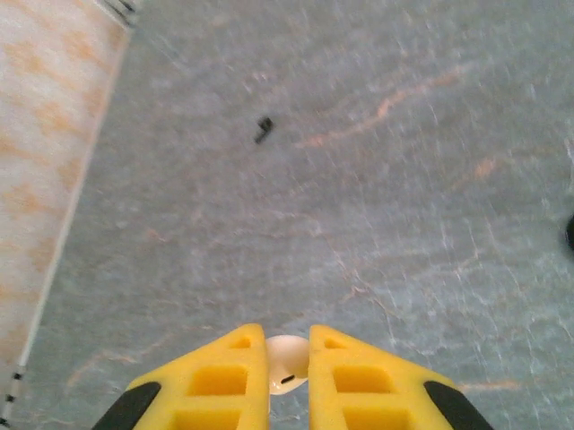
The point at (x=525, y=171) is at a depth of 28 cm.
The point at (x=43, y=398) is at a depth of 45 cm.
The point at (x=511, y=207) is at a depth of 28 cm.
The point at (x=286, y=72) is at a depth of 42 cm.
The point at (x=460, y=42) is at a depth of 34 cm.
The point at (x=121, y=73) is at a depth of 58 cm.
